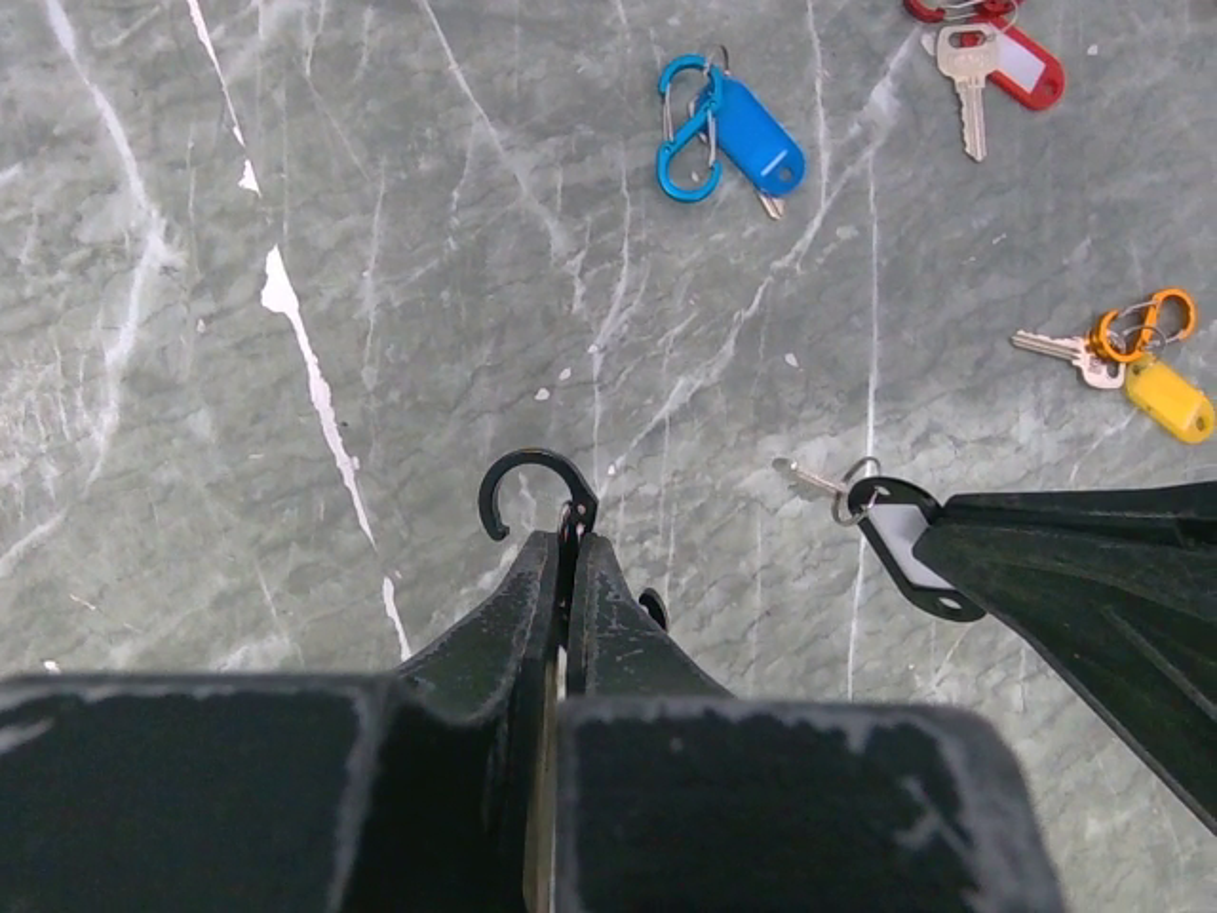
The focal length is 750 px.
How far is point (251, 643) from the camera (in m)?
0.236
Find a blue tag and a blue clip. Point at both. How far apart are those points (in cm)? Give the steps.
Blue tag: at (753, 141), depth ≈ 26.9 cm
Blue clip: at (691, 61), depth ≈ 26.3 cm
Offset in the image plane ≈ 3.5 cm
Depth offset = 26.9 − 26.3 = 0.6 cm
Straight-line distance = √(offset in the image plane² + depth offset²) = √(3.5² + 0.6²) = 3.6 cm
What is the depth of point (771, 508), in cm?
27.3
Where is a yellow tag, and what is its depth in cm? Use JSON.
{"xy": [1155, 388], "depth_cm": 30.5}
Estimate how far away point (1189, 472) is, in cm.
31.1
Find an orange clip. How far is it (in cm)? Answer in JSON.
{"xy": [1100, 337], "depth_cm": 29.7}
